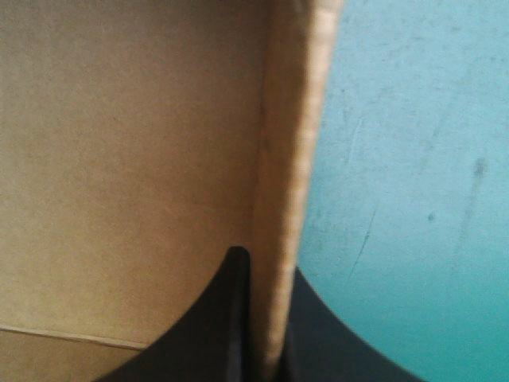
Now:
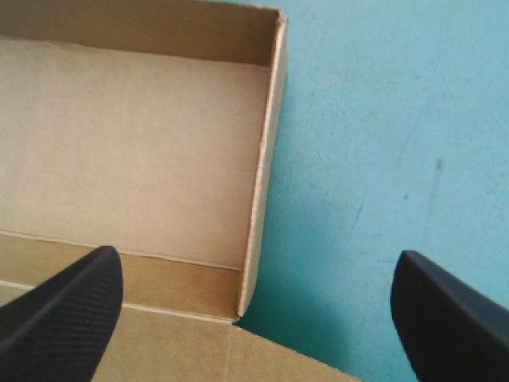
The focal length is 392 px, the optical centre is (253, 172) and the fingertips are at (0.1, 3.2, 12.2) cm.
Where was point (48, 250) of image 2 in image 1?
out of view
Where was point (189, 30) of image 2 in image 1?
out of view
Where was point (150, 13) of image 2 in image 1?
out of view
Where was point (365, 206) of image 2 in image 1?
[373, 232]
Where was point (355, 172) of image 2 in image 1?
[360, 183]
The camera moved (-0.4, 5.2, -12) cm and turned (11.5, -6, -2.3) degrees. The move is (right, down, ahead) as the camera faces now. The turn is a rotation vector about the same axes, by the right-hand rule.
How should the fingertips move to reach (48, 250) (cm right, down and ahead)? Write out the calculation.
In image 1: out of view, so can't triangulate
Depth by eye: about 31.3 cm
Right of the camera: about -16.1 cm
Down from the camera: about 6.1 cm
From the fingertips = (right, down, depth) - fingertips = (-16.1, 6.1, 31.3) - (0.1, 3.2, 12.2) = (-16.2, 2.9, 19.1) cm
Between the fingers? no
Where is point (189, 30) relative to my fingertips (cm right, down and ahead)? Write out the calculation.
In image 1: out of view, so can't triangulate
Depth by eye: about 28.7 cm
Right of the camera = (x - centre x) * depth / focal length = (189 - 253) * 28.7 / 392 = -4.7 cm
Down from the camera = (y - centre y) * depth / focal length = (30 - 172) * 28.7 / 392 = -10.4 cm
From the fingertips = (right, down, depth) - fingertips = (-4.7, -10.4, 28.7) - (0.1, 3.2, 12.2) = (-4.8, -13.6, 16.5) cm
Between the fingers? no
